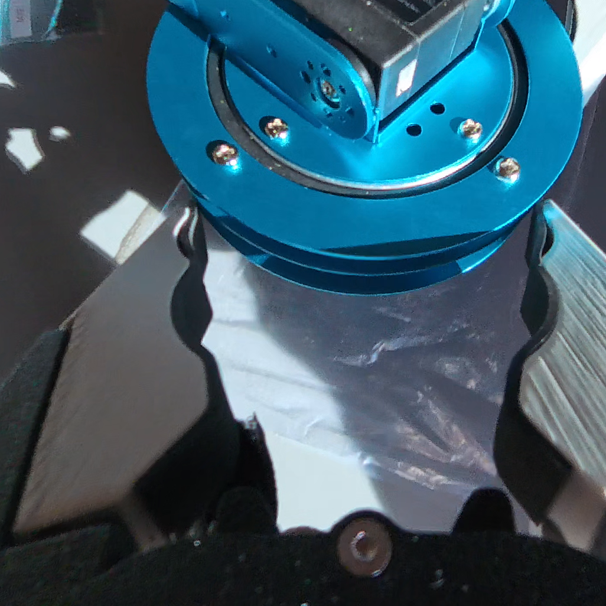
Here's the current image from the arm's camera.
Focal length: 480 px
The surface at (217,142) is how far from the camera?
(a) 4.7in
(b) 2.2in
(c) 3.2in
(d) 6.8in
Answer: (a)
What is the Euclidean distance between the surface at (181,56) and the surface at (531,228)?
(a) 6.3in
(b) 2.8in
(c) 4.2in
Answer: (c)
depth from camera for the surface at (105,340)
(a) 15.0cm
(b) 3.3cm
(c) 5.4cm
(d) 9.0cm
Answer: (d)
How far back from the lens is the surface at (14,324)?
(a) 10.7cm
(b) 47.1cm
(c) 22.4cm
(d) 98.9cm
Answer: (c)
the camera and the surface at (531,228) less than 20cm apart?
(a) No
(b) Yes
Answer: (b)
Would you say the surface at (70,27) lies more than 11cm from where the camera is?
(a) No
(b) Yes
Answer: (b)
